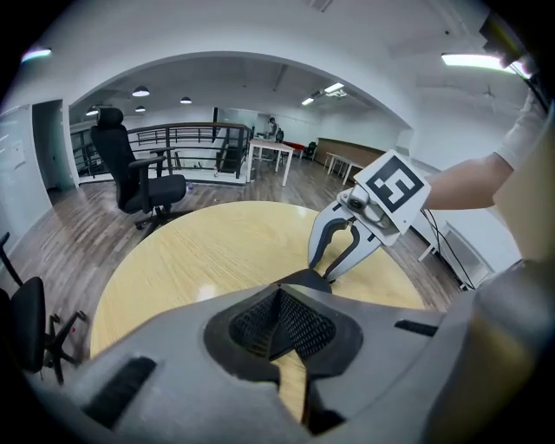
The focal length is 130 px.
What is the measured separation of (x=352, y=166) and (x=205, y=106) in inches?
239.45

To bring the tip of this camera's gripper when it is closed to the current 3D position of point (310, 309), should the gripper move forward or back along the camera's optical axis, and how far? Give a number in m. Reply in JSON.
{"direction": "back", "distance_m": 0.046}

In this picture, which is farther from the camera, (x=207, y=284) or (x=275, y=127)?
(x=275, y=127)

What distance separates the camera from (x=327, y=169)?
5.25 m

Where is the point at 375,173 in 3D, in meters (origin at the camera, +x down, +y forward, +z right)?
(-0.059, 0.138, 0.123)

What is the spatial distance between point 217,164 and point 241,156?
50.8 centimetres

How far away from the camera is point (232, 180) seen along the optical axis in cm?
213.2

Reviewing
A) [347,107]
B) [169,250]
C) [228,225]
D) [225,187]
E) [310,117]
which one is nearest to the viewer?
[169,250]

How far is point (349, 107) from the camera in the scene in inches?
143.56

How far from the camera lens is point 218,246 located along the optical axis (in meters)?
0.21

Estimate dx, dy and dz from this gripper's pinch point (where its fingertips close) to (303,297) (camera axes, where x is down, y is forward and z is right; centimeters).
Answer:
(-0.2, -3.0, 1.0)

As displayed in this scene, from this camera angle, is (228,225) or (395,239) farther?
(228,225)

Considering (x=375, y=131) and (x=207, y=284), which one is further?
(x=375, y=131)

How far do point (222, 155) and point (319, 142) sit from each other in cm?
537.1

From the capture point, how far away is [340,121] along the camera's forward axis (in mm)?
4277

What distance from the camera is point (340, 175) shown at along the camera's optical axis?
15.890 ft

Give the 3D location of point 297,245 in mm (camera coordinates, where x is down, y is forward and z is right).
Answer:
(51, 258, 39)

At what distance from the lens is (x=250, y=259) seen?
8.18 inches

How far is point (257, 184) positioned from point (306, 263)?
2.35 m

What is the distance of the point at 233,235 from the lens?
0.24 m

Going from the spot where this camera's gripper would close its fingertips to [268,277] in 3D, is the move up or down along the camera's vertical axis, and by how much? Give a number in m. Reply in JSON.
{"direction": "down", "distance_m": 0.033}

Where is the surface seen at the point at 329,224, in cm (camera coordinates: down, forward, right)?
(0.6, 19.0, 7.8)

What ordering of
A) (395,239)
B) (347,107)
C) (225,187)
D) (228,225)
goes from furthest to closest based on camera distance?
1. (347,107)
2. (225,187)
3. (228,225)
4. (395,239)

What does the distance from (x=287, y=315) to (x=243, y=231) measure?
196mm

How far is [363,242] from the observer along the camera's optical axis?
0.16 m

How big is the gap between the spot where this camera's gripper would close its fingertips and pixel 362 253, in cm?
11.8

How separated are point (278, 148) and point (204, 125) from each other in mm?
1287
